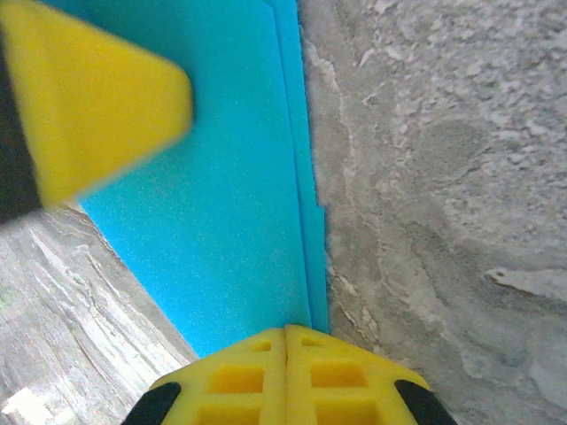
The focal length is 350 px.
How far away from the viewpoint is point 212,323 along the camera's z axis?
0.109 metres

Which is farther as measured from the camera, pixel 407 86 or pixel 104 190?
pixel 104 190

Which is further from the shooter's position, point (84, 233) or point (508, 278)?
point (84, 233)

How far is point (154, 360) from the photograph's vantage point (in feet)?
0.439

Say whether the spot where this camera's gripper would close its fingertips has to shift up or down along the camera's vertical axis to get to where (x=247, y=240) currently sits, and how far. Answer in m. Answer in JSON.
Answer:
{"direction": "up", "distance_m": 0.028}

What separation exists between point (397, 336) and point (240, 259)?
4.4 centimetres

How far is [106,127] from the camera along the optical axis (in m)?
0.069

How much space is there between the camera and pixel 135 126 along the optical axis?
7.4cm

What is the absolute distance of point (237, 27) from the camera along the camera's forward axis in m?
0.074

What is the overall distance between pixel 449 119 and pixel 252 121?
42 mm

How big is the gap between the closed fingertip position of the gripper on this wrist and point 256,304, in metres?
0.014

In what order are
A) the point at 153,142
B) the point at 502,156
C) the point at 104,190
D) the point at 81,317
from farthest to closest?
the point at 81,317 > the point at 104,190 > the point at 153,142 > the point at 502,156

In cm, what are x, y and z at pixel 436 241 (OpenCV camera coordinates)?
(3.0, 0.6, 6.7)

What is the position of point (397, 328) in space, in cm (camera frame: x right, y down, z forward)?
(2.5, 2.6, 7.7)

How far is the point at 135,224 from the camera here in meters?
0.115

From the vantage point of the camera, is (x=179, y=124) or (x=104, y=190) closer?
(x=179, y=124)

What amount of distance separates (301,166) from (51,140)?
0.158 feet

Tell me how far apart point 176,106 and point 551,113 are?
2.90 inches

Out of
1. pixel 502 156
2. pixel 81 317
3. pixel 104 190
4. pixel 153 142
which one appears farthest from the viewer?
pixel 81 317

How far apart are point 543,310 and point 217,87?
0.264ft

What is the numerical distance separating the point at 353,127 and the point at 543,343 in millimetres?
54

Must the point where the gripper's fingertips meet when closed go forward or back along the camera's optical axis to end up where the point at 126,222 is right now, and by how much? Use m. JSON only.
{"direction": "forward", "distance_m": 0.024}

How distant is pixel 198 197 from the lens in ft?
0.315

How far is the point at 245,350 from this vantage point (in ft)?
0.252

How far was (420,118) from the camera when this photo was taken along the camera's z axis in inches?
2.48

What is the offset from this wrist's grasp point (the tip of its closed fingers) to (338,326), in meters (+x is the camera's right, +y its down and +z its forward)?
(0.012, -0.008, -0.009)

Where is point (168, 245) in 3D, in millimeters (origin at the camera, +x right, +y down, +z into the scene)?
(-37, 10, 109)
